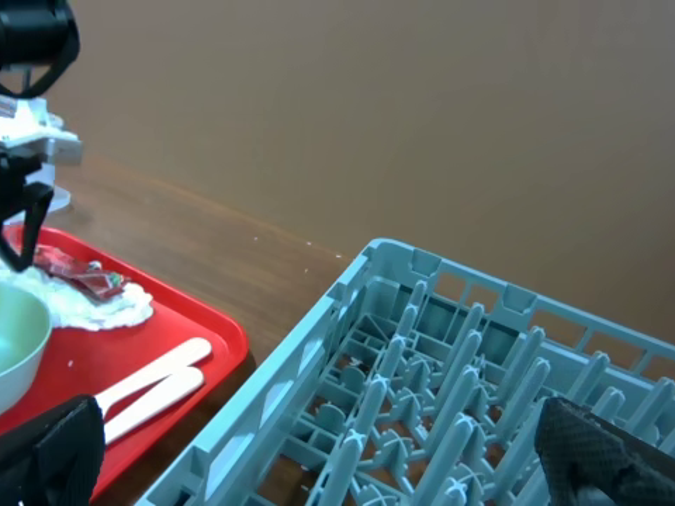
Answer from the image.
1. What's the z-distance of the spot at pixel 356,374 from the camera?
Somewhere near 39.9 centimetres.
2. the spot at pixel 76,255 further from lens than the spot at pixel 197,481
yes
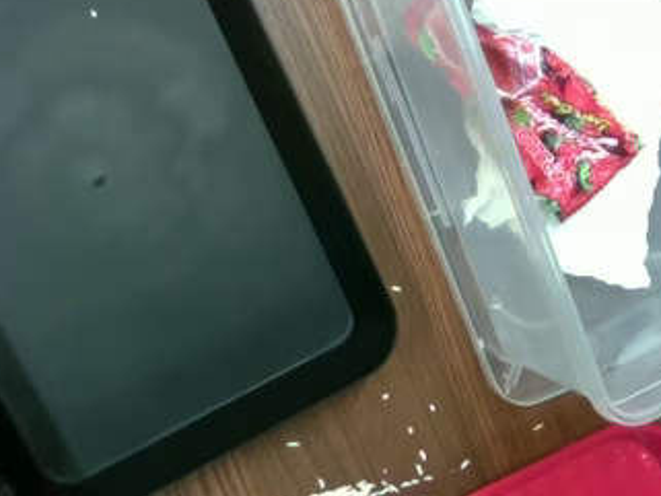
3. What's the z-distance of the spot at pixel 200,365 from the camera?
Somewhere near 32.5 centimetres.
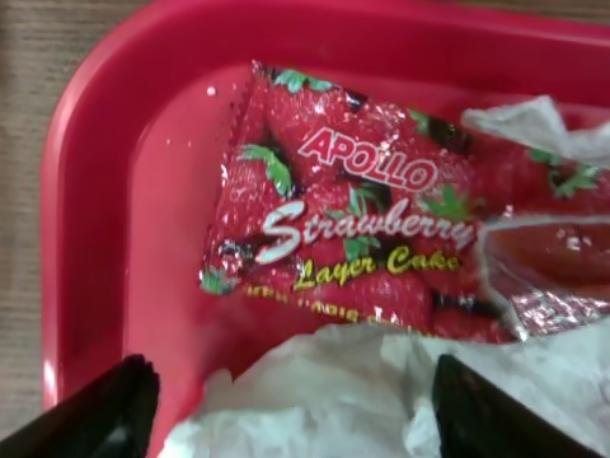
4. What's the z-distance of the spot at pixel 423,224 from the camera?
Somewhere near 10.4 centimetres.
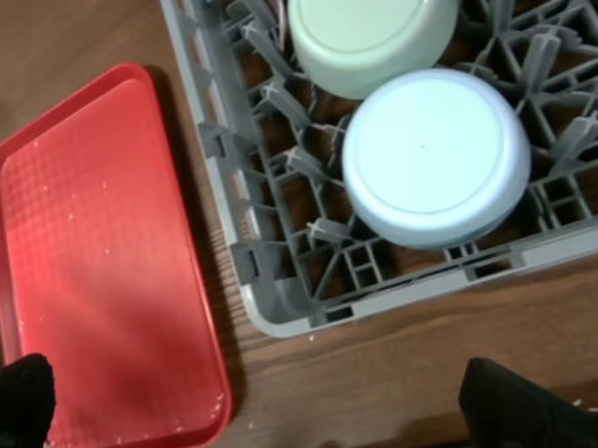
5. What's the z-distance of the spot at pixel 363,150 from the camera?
Somewhere near 27.1 centimetres.
